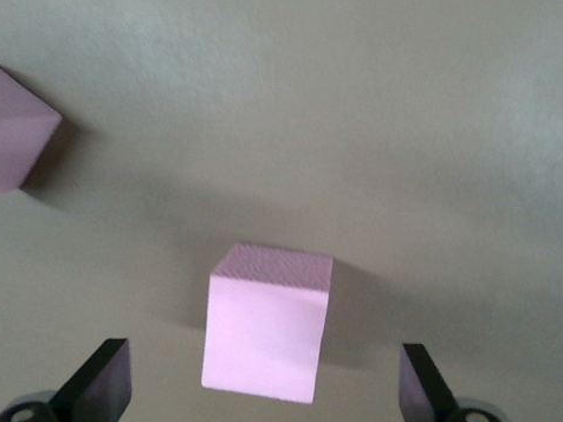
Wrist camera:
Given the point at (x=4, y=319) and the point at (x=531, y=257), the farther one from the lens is the point at (x=4, y=319).
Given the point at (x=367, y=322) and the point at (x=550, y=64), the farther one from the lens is the point at (x=367, y=322).
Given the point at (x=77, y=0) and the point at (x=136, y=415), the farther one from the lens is the point at (x=136, y=415).
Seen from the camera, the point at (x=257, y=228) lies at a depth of 11.2 inches.
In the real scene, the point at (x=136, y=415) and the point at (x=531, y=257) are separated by 11.0 inches, point to point.
